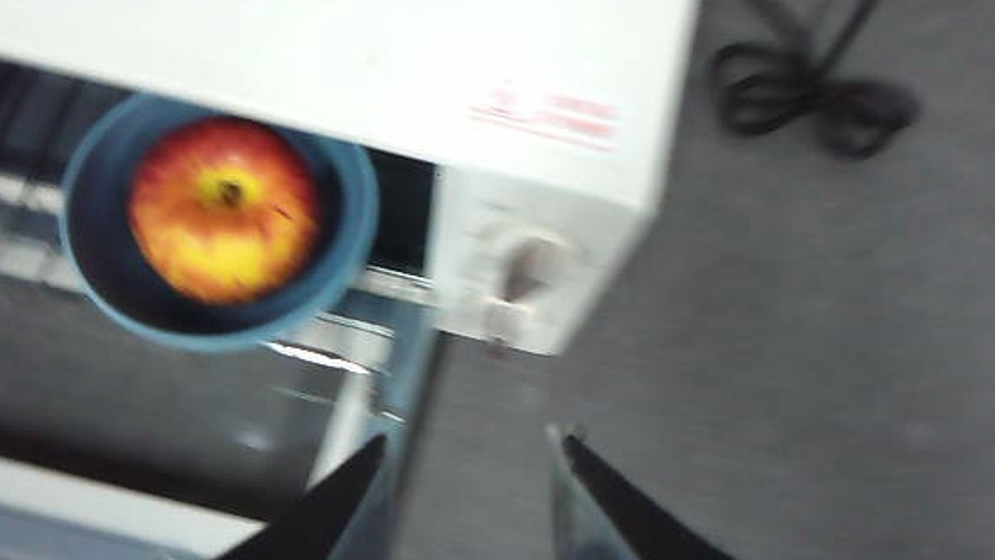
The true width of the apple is 7.2 cm.
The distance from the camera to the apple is 30.6 cm.
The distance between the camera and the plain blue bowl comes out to 31.3 cm.
